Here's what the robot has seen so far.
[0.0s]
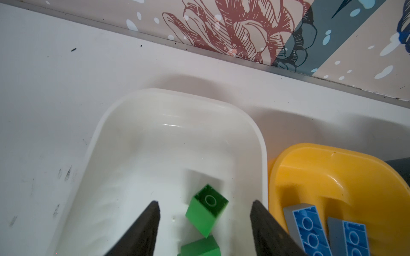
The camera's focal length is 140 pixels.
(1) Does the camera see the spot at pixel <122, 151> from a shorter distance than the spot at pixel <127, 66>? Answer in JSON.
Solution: {"result": true}
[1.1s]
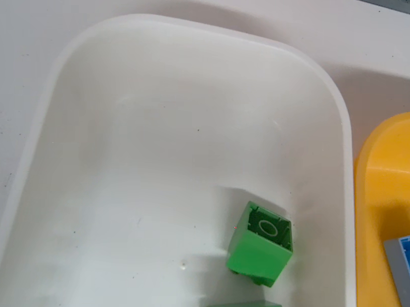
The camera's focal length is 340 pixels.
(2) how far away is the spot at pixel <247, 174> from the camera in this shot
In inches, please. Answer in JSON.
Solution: {"result_in": 9.4}
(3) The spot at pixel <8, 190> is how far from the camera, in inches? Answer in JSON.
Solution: {"result_in": 8.9}
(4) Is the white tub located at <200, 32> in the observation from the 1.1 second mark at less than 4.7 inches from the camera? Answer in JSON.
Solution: {"result": false}
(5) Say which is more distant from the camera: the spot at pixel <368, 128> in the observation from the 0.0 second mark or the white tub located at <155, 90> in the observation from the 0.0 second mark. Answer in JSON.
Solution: {"result": "spot at pixel <368, 128> in the observation from the 0.0 second mark"}
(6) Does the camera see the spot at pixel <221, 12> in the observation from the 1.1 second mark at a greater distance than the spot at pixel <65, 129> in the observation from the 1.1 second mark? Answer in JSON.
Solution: {"result": true}
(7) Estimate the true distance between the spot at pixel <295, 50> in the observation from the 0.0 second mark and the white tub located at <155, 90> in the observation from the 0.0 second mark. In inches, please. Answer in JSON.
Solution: {"result_in": 10.3}
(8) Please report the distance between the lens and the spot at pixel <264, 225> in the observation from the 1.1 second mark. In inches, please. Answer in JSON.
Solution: {"result_in": 8.4}
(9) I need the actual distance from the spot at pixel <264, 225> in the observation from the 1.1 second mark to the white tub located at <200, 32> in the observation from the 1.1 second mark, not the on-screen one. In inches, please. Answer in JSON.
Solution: {"result_in": 4.6}
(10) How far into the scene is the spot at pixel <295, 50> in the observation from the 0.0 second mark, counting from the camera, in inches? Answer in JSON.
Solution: {"result_in": 10.3}
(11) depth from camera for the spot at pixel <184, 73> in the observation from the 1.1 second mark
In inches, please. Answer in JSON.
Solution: {"result_in": 9.1}
